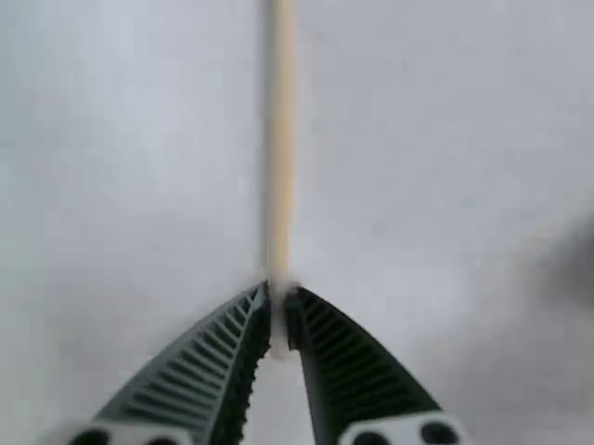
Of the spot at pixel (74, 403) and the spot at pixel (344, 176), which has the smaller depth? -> the spot at pixel (344, 176)
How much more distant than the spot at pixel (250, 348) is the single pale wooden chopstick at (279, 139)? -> approximately 1.0 in
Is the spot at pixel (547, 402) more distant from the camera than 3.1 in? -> yes
